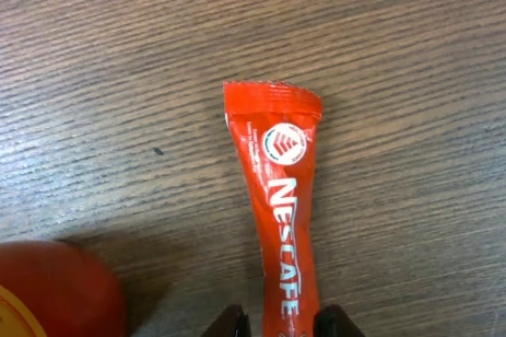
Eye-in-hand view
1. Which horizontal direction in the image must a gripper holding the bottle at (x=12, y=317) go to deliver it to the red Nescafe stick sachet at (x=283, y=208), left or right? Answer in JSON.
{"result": "right"}
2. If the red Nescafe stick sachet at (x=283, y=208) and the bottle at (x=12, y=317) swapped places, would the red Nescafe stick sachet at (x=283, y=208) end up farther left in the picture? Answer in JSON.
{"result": "yes"}
